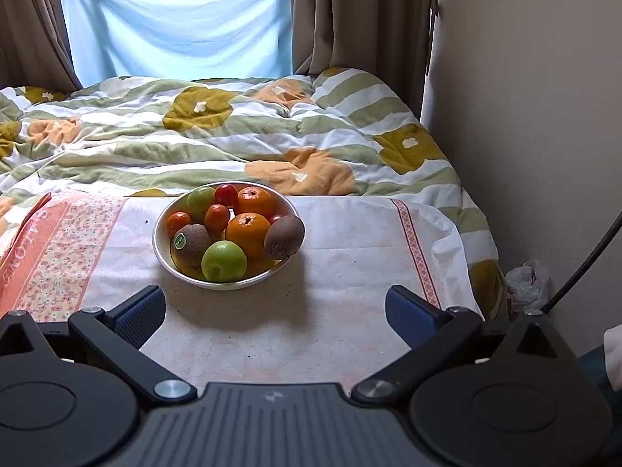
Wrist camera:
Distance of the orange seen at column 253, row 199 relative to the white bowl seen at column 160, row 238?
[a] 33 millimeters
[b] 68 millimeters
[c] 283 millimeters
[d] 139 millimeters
d
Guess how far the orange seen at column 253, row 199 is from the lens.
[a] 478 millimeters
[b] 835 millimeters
a
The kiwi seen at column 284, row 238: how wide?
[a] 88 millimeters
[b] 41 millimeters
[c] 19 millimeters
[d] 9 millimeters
b
